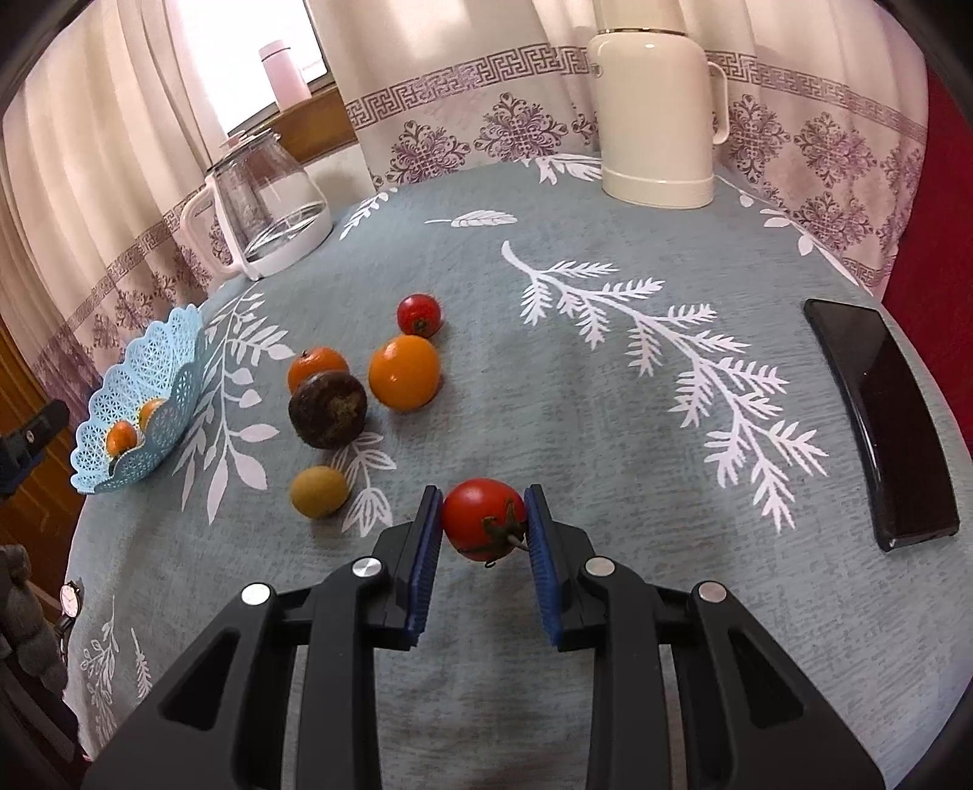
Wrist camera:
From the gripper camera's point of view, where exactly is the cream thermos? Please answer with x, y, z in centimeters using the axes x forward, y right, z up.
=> (23.1, 15.3, 25.8)
